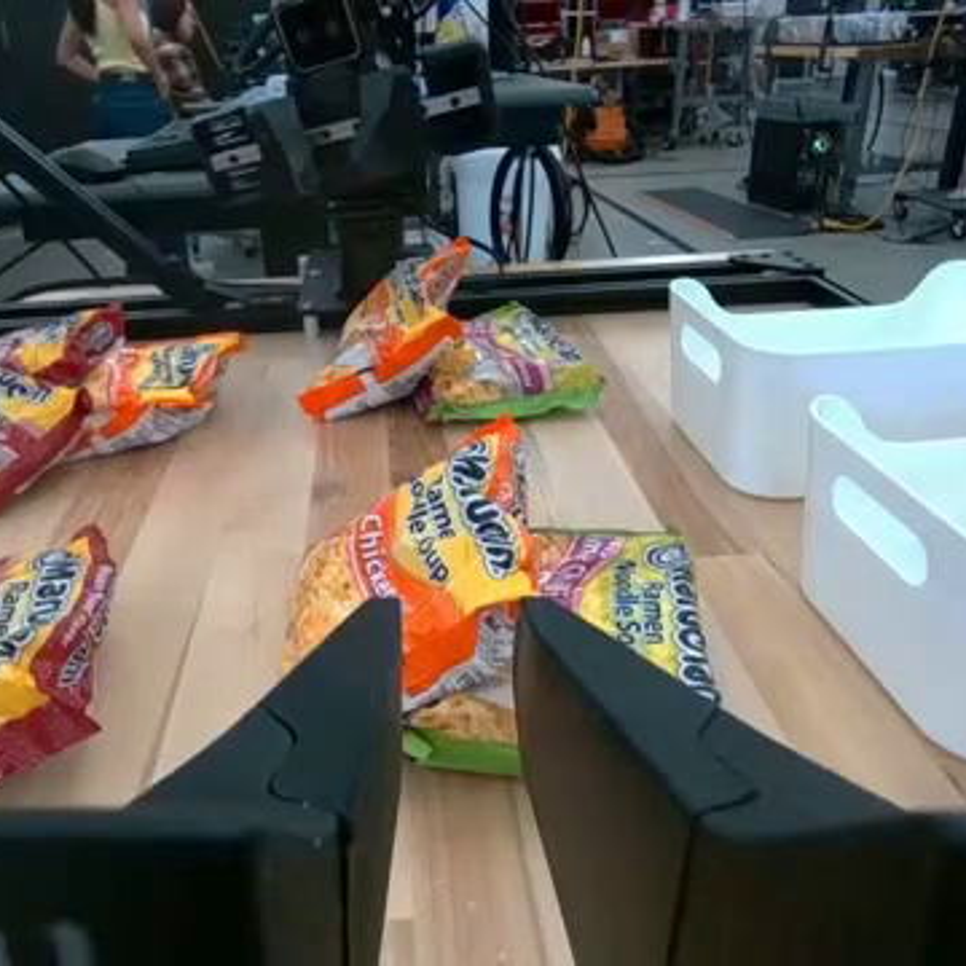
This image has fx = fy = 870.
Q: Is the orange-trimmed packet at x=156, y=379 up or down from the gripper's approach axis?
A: down
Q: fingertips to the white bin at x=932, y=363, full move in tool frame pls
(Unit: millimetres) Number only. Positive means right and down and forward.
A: [253, 34, 312]
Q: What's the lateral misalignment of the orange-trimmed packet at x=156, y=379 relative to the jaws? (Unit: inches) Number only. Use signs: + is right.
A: -5.8
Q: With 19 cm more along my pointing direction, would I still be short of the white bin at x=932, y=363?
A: yes
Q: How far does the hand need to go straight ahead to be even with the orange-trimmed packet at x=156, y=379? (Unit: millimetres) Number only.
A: 419
